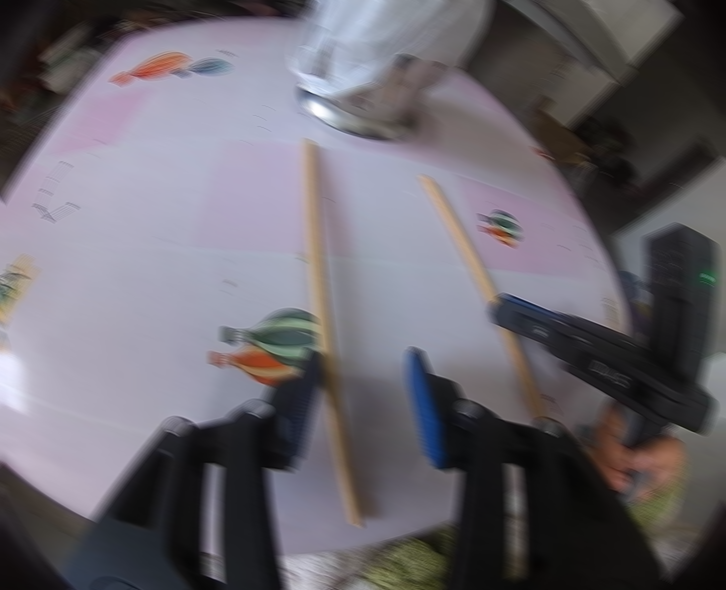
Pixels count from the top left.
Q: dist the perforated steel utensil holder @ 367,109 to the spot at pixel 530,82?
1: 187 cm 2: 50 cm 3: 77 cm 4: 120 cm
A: 2
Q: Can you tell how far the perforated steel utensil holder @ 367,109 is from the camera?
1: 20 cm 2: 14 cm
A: 1
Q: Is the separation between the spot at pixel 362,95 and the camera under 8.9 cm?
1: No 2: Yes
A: 1
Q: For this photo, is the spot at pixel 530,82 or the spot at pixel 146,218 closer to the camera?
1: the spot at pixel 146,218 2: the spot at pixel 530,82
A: 1
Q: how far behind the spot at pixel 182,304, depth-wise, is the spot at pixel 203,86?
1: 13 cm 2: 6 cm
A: 2
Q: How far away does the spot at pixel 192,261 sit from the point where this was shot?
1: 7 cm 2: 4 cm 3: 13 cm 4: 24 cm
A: 3
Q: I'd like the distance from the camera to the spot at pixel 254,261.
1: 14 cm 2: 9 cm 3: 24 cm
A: 1
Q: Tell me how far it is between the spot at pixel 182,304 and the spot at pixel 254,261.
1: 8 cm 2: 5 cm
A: 2
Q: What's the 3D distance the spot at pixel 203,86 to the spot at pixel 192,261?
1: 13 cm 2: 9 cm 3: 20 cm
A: 3
